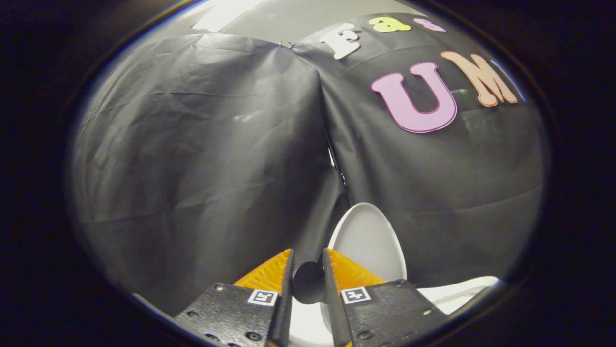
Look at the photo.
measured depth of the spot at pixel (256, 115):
41.5 cm
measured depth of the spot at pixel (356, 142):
56.8 cm
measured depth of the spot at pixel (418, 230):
40.6 cm
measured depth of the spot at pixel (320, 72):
70.7 cm
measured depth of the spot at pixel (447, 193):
34.6 cm
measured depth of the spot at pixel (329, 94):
64.9 cm
